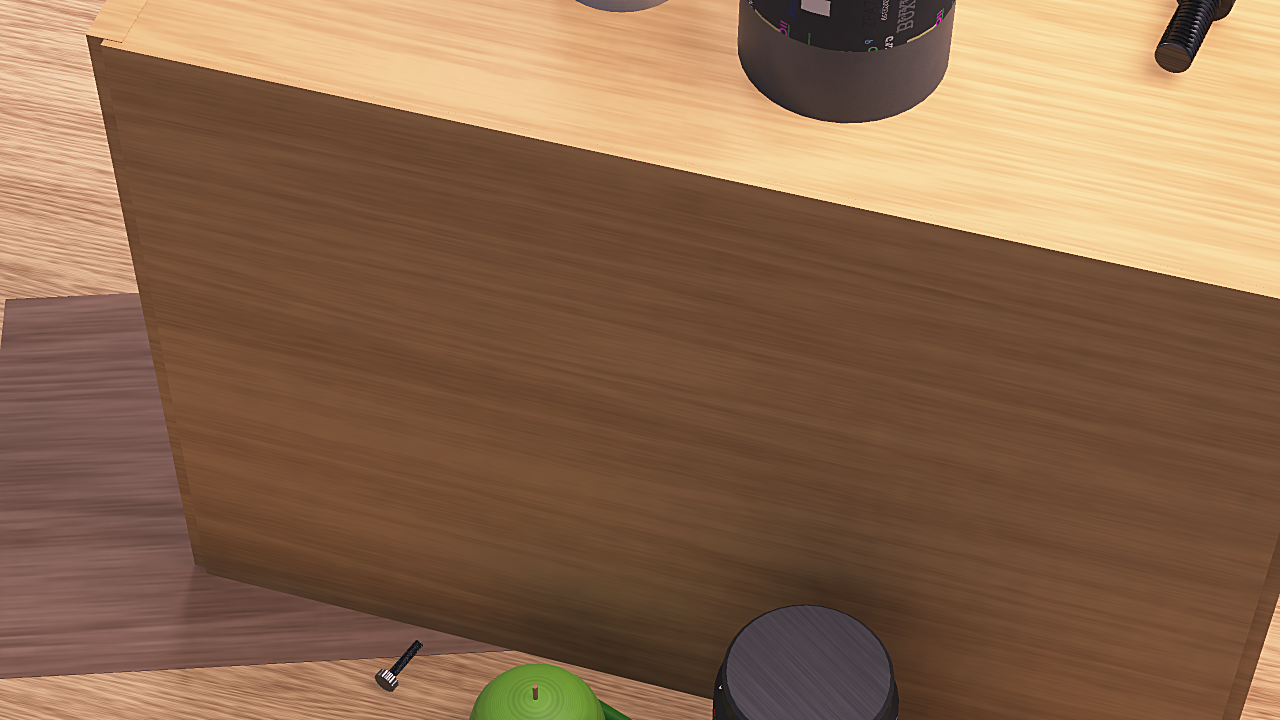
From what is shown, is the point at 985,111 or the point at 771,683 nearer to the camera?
the point at 985,111

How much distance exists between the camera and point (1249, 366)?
3.578 ft

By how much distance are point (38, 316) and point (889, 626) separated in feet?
1.77

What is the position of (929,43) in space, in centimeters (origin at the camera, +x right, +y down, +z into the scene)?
(11.5, -12.6, 109.9)

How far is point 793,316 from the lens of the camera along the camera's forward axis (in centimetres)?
114.7

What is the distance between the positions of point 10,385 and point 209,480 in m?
0.20

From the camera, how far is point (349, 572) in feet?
4.58

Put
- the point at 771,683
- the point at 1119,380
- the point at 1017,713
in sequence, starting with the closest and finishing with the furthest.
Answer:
the point at 1119,380 → the point at 771,683 → the point at 1017,713

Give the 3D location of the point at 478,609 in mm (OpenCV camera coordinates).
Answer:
(-81, 125, 1386)

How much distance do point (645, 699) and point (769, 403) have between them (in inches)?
9.88

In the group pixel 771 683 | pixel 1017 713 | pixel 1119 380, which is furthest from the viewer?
pixel 1017 713

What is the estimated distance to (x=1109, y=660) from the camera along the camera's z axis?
4.149ft

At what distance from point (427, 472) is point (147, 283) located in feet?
0.52

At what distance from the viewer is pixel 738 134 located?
1.11 meters

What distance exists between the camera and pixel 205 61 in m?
1.14

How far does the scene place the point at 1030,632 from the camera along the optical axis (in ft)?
4.15

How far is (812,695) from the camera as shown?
122.2 cm

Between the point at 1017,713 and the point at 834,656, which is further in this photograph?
the point at 1017,713

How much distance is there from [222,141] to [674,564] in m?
0.30

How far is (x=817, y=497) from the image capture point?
1.24 meters

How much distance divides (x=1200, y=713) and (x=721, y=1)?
403 mm

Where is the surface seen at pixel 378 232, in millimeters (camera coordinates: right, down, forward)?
(-112, -55, 1184)

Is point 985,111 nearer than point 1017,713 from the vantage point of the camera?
Yes
